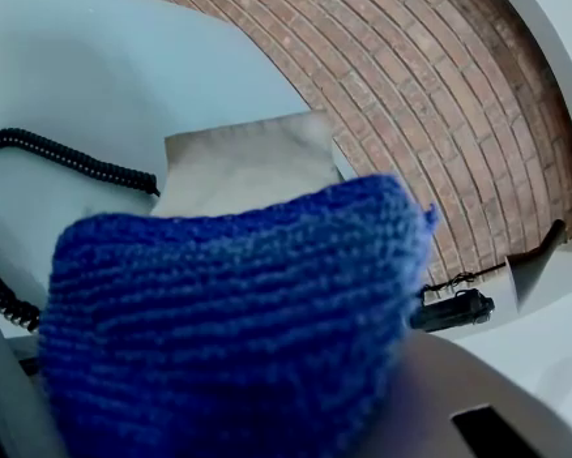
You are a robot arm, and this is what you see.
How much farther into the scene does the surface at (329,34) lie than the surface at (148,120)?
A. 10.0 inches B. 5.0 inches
A.
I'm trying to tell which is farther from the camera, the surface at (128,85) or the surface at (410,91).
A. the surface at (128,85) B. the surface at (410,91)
B.
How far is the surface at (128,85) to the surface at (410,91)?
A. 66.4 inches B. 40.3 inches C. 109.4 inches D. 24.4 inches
D.
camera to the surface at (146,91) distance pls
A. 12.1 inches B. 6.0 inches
B.
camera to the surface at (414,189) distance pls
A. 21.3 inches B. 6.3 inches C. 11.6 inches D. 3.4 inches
A.
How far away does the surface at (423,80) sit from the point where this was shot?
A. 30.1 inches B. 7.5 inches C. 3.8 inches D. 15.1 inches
D.
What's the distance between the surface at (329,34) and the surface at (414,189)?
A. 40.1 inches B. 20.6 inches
B.
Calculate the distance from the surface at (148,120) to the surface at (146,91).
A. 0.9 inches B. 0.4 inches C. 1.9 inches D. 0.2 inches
C.
